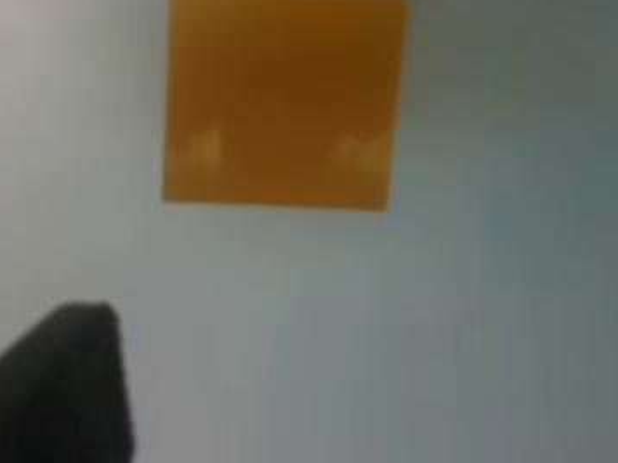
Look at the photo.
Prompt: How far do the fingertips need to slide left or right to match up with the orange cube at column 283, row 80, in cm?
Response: From here, 2.3cm to the left.

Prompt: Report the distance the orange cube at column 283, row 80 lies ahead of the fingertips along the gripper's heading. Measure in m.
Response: 0.062m more.

